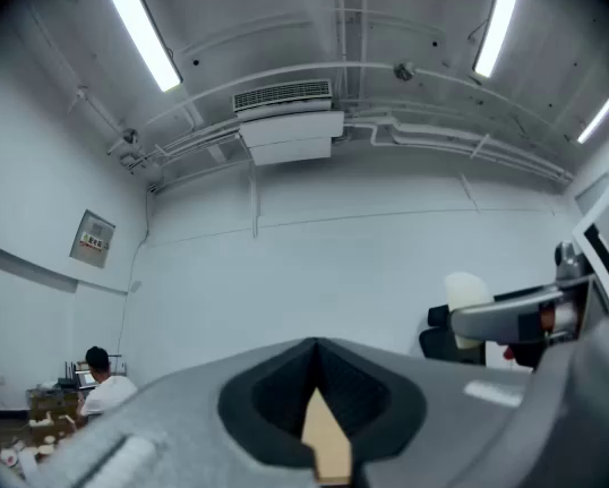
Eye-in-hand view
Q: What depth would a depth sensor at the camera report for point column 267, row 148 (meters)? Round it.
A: 1.6m
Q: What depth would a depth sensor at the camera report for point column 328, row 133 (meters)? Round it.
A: 1.4m
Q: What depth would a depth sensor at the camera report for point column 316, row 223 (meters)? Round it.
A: 1.6m
